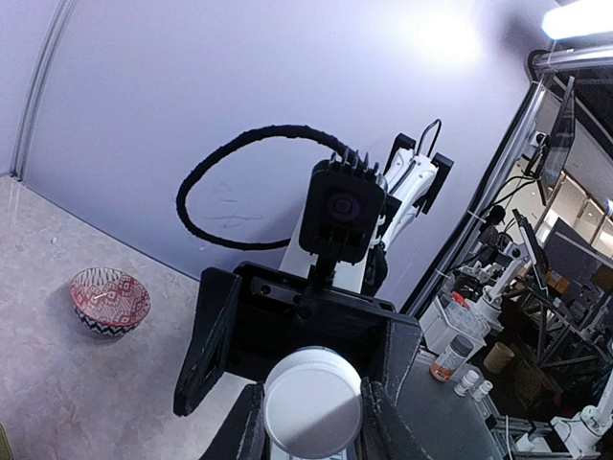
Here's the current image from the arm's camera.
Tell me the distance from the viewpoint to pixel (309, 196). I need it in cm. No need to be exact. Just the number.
16

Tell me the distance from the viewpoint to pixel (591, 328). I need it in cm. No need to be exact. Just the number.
217

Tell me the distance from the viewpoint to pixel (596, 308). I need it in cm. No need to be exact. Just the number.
241

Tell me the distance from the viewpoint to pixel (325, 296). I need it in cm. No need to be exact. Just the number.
18

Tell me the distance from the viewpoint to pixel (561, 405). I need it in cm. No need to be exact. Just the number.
160

